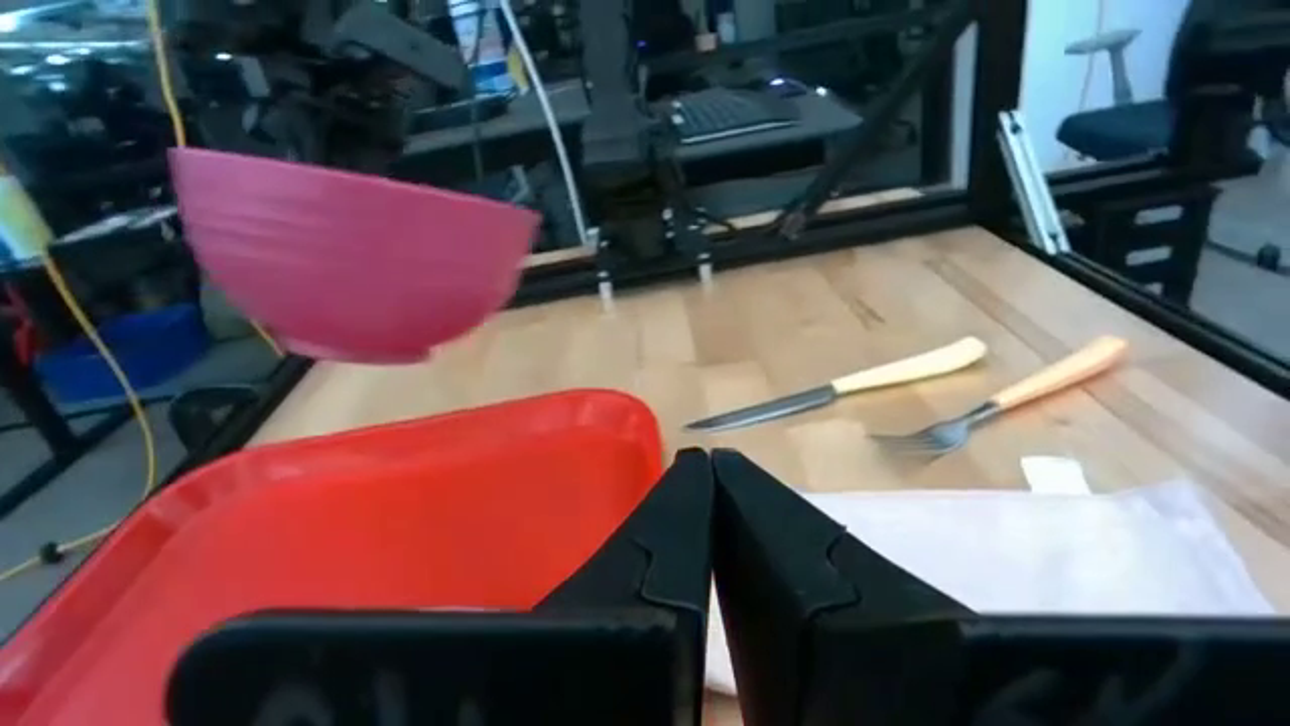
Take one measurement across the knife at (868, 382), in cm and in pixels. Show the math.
True size: about 20.2 cm
Endpoints: (711, 431), (984, 347)
Apparent size = sqrt((984 - 711)^2 + (431 - 347)^2) = 286 px
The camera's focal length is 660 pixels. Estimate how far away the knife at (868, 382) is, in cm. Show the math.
Distance from the camera = focal length * true size / apparent size = 660 * 20.2 / 286 = 46.6 cm
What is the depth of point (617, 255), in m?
0.705
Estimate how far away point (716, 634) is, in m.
0.279
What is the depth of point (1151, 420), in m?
0.378
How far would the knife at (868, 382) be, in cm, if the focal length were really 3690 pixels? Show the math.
Distance from the camera = focal length * true size / apparent size = 3690 * 20.2 / 286 = 260.6 cm
